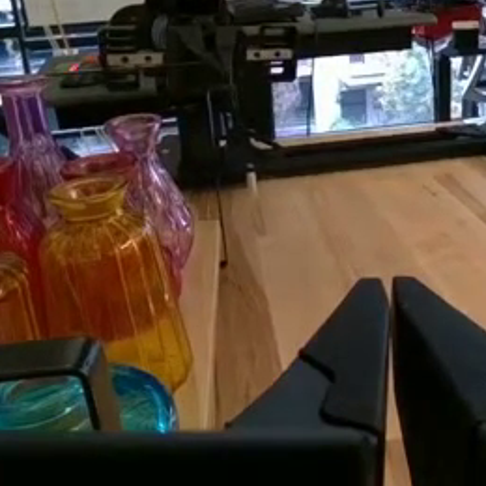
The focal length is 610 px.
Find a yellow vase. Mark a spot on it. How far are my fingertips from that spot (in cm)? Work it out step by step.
Where the fingertips would meet: at (388, 303), depth ≈ 10.9 cm
Yellow vase: at (107, 283), depth ≈ 27.8 cm
Ahead = object depth − fingertip depth = 27.8 − 10.9 = 16.9 cm
Right of the fingertips ≈ -11.2 cm
Down from the fingertips ≈ 2.0 cm
Straight-line distance = √(ahead² + right² + down²) = √(16.9² + (-11.2)² + 2.0²) = 20.4 cm
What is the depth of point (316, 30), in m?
1.146
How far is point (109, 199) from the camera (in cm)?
27.9
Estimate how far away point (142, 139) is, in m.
0.383
